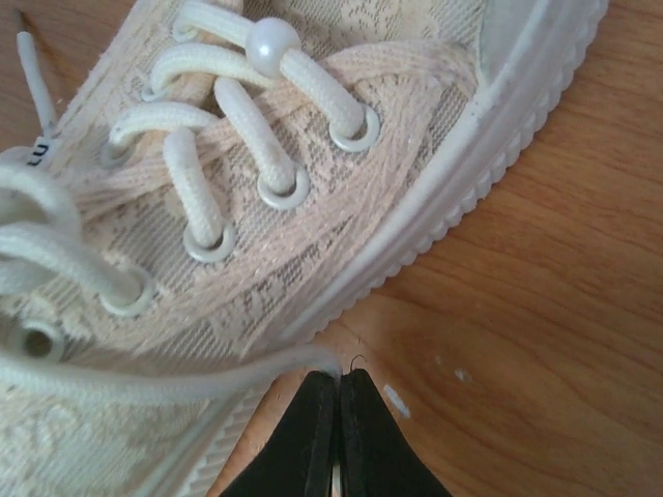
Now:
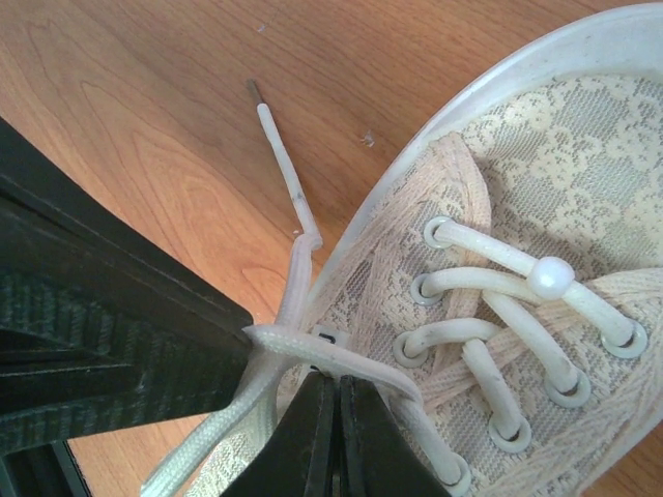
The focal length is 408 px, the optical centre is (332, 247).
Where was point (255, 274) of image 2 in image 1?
hidden
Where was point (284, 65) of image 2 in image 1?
out of view
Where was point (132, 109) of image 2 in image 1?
out of view
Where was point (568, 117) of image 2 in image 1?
out of view
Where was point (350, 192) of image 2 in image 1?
[95, 42]
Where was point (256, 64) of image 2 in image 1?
out of view
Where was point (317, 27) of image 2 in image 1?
out of view
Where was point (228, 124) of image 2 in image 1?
out of view
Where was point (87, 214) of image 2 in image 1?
moved
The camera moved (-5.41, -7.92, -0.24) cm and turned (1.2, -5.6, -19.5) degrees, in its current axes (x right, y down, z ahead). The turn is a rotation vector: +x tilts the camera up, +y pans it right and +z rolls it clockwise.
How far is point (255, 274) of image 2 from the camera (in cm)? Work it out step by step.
Match in image 1: hidden, so can't triangulate
Depth ≈ 17.9 cm
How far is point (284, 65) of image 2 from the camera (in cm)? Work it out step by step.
Match in image 1: out of view, so can't triangulate
Depth ≈ 19.7 cm
